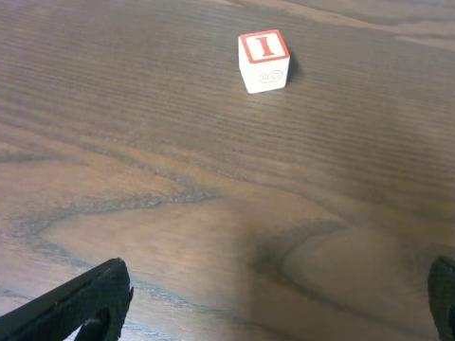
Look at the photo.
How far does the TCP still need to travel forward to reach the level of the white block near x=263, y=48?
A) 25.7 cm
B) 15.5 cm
B)
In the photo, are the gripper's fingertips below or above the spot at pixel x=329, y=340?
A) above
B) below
A)
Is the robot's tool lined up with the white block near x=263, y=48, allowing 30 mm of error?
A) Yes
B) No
B)
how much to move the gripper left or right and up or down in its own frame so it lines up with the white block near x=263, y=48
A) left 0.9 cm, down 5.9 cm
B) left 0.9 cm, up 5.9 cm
B)
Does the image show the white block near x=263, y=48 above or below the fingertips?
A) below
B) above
B)
